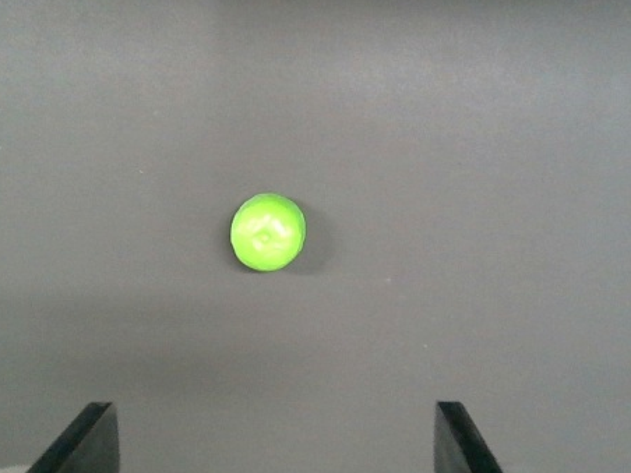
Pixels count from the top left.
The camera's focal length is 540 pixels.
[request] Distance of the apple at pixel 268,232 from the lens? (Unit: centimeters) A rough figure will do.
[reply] Depth: 52 centimeters.
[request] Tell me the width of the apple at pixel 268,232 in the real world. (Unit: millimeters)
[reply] Looks like 75 millimeters.
